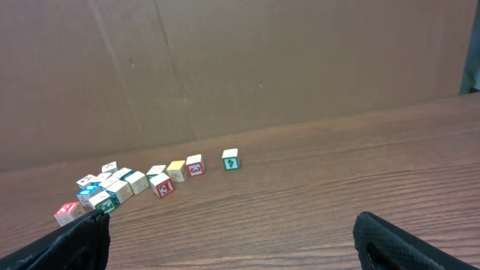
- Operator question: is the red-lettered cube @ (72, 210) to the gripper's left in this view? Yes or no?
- yes
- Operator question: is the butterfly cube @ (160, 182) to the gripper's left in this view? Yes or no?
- yes
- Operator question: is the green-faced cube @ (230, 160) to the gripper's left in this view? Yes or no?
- yes
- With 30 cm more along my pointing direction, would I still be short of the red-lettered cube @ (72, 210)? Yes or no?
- no
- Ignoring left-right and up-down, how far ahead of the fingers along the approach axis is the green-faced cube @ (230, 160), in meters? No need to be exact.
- 0.34 m
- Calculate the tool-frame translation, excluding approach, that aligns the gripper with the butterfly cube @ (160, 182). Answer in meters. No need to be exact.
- left 0.14 m; down 0.19 m
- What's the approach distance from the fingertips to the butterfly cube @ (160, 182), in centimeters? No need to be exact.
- 29 cm
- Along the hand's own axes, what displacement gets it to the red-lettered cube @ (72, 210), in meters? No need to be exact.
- left 0.28 m; down 0.22 m; forward 0.25 m
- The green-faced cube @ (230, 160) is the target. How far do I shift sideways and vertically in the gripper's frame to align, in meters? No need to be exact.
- left 0.02 m; down 0.17 m
